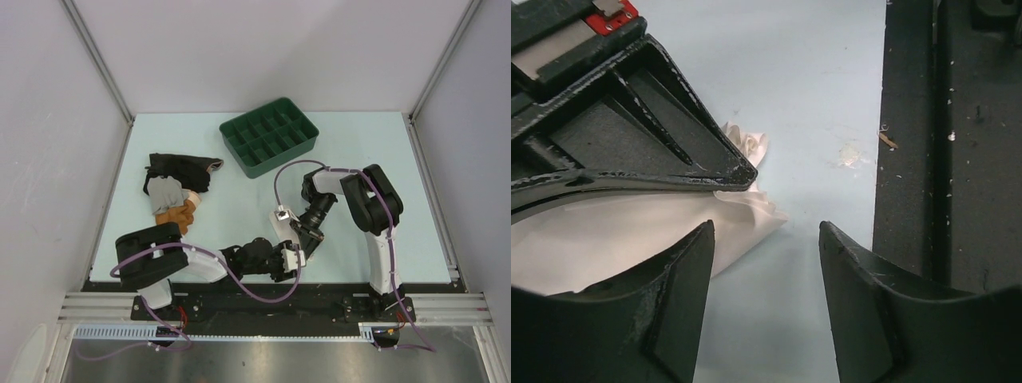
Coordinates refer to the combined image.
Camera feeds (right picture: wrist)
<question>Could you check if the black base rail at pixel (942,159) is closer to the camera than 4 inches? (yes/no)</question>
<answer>no</answer>
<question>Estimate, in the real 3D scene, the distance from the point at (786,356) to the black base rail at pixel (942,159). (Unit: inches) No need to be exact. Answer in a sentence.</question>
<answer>The vector from the point at (786,356) to the black base rail at pixel (942,159) has a length of 5 inches.</answer>
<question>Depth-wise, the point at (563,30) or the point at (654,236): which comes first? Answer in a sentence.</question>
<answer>The nearer to the camera, of the point at (563,30) and the point at (654,236), is the point at (563,30).</answer>
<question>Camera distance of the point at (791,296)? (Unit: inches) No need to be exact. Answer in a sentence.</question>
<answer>In this image, the depth of the point at (791,296) is roughly 6 inches.</answer>
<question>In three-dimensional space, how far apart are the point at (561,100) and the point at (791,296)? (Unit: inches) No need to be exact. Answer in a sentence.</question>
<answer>A string stretched from the point at (561,100) to the point at (791,296) would measure 5 inches.</answer>
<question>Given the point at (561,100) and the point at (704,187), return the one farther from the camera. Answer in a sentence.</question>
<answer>Comparing the point at (561,100) with the point at (704,187), the object at greater depth is the point at (704,187).</answer>
